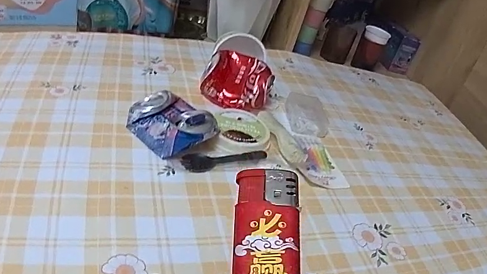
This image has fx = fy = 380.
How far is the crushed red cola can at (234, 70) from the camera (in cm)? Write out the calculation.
Physical size ≈ 9.6 cm
Edge pixels: (209, 61), (272, 83)
Apparent size = √((272 - 209)² + (83 - 61)²) = 67 px
Depth = focal length · physical size / apparent size = 380 · 9.6 / 67 = 54.4 cm
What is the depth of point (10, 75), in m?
0.461
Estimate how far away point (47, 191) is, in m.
0.342
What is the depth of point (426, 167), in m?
0.597
